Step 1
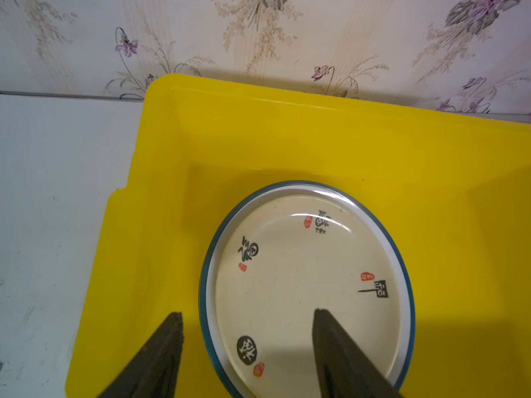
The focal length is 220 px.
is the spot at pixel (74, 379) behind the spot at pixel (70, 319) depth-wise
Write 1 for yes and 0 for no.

0

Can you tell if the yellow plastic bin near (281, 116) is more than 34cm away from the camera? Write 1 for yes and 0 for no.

0

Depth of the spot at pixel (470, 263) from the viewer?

25.6cm.

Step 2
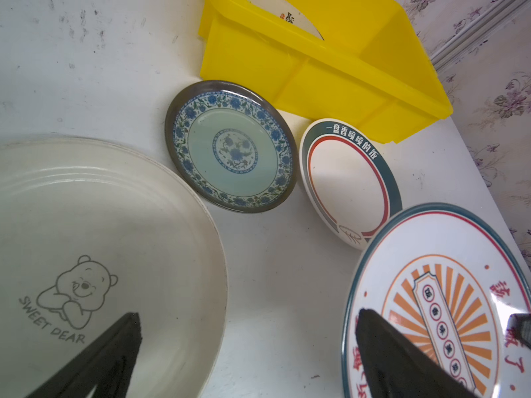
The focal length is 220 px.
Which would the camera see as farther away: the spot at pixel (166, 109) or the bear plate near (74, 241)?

The spot at pixel (166, 109).

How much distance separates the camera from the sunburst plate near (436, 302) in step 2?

17.3cm.

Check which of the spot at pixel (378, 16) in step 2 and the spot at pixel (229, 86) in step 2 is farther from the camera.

The spot at pixel (378, 16) in step 2.

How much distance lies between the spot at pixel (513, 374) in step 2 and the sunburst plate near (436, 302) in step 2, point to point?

8.6cm.

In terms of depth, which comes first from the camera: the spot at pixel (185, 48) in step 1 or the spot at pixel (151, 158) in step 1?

The spot at pixel (151, 158) in step 1.

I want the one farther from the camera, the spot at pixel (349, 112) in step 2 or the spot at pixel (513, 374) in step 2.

The spot at pixel (349, 112) in step 2.

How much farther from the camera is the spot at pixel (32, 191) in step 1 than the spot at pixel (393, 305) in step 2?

3.4cm.

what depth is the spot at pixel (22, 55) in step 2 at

17.7cm.

